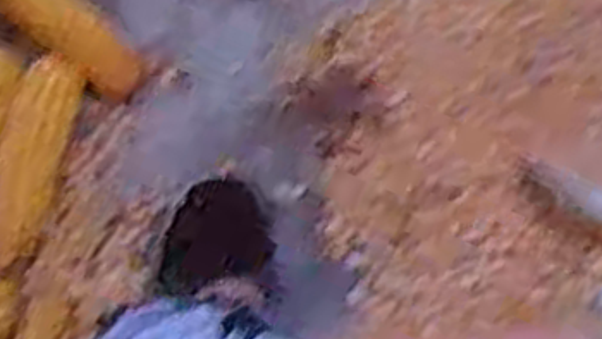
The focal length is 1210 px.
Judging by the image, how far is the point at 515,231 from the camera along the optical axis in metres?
0.905

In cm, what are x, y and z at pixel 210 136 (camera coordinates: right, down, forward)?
(-7.3, -2.6, 98.1)

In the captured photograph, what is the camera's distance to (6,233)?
928 mm

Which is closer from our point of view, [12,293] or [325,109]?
[12,293]

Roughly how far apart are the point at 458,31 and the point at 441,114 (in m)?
0.089

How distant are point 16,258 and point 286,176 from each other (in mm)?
215

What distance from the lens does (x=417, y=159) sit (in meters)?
0.933

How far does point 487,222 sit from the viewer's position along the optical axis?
90.9cm

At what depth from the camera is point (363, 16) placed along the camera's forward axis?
1033 millimetres

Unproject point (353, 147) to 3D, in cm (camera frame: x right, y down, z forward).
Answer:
(4.1, -1.8, 95.4)

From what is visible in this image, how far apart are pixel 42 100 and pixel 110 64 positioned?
69mm

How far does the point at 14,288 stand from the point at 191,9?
0.301 m

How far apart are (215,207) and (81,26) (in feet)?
0.667

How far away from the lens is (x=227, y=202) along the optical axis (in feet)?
3.112

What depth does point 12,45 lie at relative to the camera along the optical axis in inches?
38.50

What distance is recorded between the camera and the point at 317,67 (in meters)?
1.007

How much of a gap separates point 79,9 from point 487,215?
0.391 meters

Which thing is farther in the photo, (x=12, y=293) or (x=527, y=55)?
(x=527, y=55)

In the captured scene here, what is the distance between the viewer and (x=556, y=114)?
0.950 metres

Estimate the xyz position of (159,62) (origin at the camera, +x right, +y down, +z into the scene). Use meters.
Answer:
(-0.120, -0.090, 1.026)
